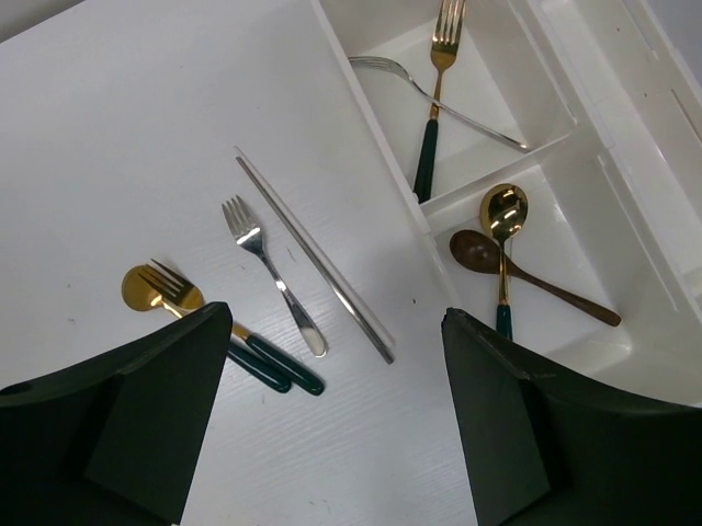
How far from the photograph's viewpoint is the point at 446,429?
0.373 meters

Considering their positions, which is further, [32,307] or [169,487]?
[32,307]

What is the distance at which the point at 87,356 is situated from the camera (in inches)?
15.52

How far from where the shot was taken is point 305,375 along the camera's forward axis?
37.4cm

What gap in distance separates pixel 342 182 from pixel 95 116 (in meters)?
0.246

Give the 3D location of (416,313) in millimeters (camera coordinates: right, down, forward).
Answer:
(57, 41, 380)

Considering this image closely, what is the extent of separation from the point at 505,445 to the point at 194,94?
1.351ft

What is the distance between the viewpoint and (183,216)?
39.6 centimetres

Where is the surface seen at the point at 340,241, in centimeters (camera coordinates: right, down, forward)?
(-0.9, -2.3, 38.7)

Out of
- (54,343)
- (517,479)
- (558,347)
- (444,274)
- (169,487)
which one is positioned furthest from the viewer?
(54,343)

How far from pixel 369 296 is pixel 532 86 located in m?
0.213

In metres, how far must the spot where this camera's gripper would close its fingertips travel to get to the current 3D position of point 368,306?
0.235

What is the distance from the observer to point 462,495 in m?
0.369

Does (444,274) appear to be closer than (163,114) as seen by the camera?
Yes

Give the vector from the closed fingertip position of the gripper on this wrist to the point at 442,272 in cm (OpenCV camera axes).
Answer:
(6.8, -1.3, 14.2)

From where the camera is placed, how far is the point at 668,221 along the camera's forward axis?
1.210ft

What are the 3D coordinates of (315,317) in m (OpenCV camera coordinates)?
(-0.032, 0.045, 0.385)

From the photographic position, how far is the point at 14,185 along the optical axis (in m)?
0.407

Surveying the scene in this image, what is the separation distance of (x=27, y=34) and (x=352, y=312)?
16.29 inches

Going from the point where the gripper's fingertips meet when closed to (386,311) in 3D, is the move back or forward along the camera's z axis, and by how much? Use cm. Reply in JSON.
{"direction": "forward", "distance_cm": 23.2}

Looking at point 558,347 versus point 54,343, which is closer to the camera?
point 558,347

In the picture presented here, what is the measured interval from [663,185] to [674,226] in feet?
0.120

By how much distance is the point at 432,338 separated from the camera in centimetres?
37.8

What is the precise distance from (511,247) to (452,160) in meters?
0.092

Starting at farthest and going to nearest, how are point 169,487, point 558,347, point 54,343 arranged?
1. point 54,343
2. point 558,347
3. point 169,487

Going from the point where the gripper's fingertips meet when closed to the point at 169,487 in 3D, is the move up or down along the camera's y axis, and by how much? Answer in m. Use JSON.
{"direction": "down", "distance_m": 0.037}

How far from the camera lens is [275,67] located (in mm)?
399
